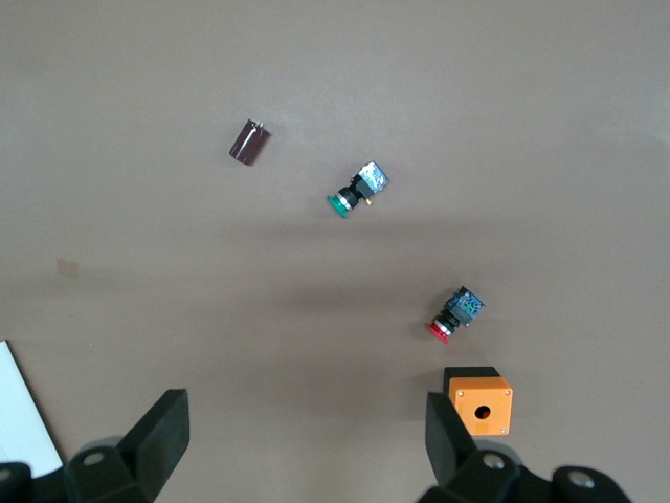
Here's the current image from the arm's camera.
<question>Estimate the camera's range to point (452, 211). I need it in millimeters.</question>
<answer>About 551 mm from the camera.</answer>
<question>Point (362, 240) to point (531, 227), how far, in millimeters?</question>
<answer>Approximately 233 mm.</answer>
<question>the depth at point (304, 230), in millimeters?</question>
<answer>Depth: 557 mm.</answer>
